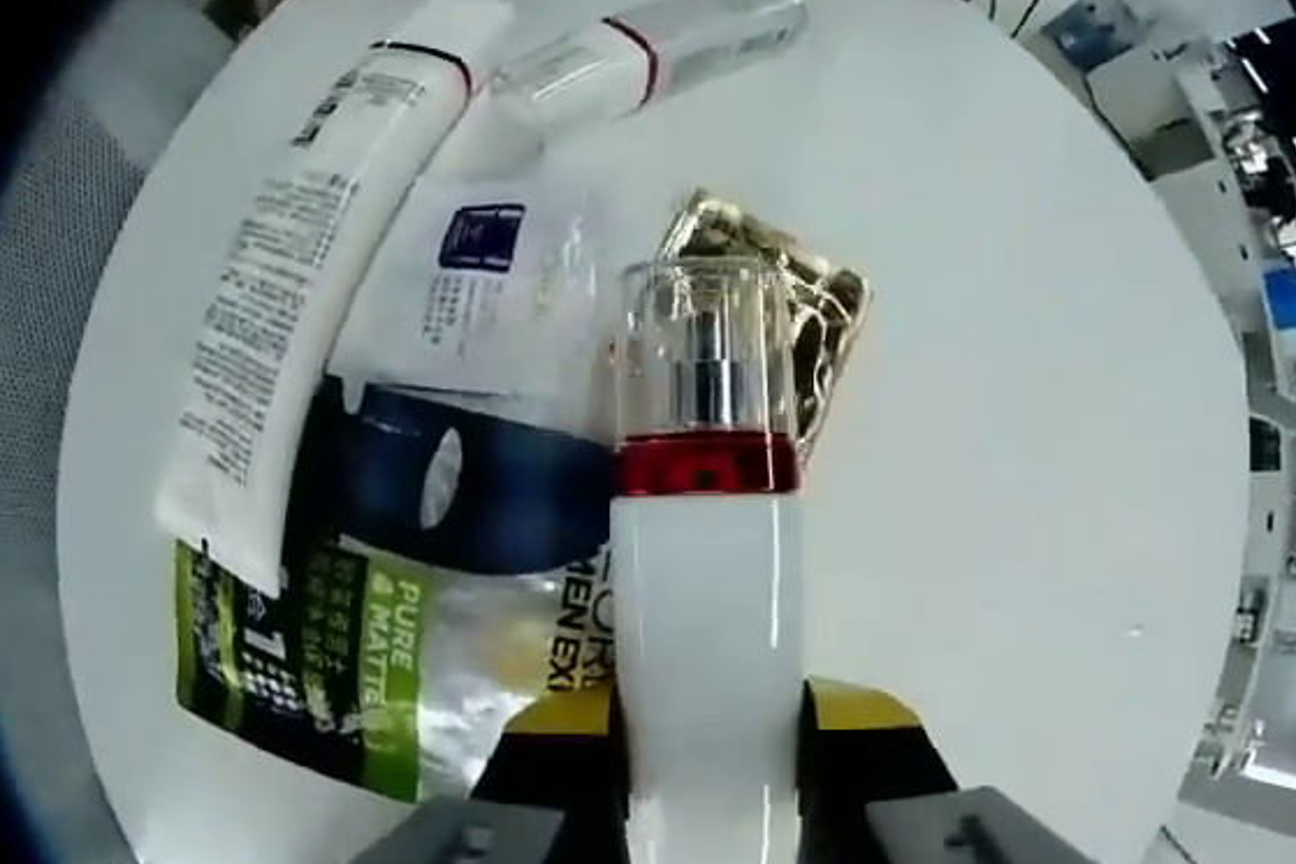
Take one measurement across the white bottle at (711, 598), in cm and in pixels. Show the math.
Actual span ≈ 3.5 cm
Edge pixels: (615, 598), (801, 598)
Span in pixels = 801 − 615 = 186 px
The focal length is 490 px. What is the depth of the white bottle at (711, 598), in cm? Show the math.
Distance = focal length × actual span ÷ span in pixels = 490 × 3.5 ÷ 186 = 9.2 cm
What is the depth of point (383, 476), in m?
0.102
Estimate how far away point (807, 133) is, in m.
0.146
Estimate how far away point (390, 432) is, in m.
0.103
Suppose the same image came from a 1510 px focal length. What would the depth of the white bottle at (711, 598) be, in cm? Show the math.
Distance = focal length × actual span ÷ span in pixels = 1510 × 3.5 ÷ 186 = 28.4 cm
